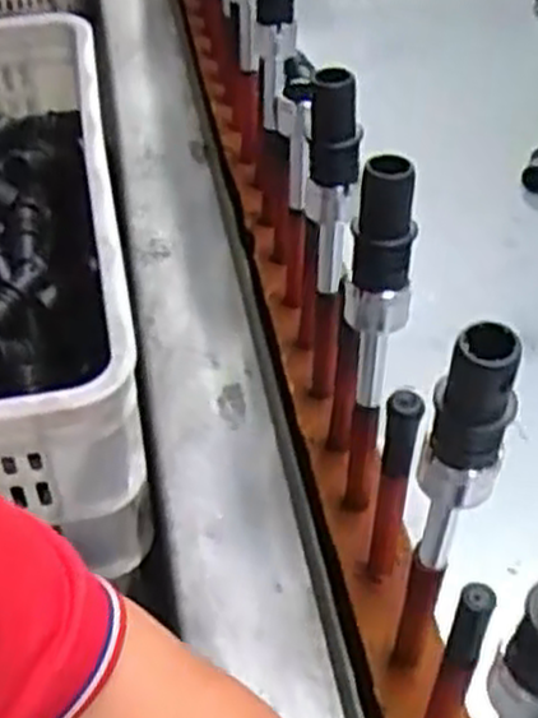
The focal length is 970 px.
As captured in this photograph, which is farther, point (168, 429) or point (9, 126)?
point (9, 126)

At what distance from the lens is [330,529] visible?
0.620m

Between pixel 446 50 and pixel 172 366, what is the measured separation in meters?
0.677

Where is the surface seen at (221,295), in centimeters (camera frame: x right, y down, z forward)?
(-4.0, -5.3, 81.1)

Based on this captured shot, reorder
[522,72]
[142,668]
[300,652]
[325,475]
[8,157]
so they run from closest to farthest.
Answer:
[142,668] < [300,652] < [325,475] < [8,157] < [522,72]

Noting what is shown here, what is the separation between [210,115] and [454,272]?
0.299 m

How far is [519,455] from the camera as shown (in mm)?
697

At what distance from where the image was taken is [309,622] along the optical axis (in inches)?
23.51

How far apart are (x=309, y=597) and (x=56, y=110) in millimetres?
596

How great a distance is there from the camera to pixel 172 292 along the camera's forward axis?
81.8 centimetres

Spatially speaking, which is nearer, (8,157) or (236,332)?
(236,332)

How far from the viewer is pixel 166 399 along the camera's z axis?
730mm

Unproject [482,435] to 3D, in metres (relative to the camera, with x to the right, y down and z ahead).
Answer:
(0.085, 0.031, 0.394)

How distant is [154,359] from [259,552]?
20.1 centimetres

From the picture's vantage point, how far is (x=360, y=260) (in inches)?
19.34

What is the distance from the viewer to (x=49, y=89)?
0.969 metres

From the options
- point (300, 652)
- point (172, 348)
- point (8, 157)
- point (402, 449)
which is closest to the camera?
point (402, 449)

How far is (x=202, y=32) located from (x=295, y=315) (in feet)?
1.565

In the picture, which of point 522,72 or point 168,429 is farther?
point 522,72

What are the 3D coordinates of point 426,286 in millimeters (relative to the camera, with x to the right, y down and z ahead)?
(146, -67, 915)

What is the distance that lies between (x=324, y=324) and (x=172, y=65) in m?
0.562

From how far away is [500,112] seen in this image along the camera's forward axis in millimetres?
1130

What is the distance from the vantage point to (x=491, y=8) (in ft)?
4.044
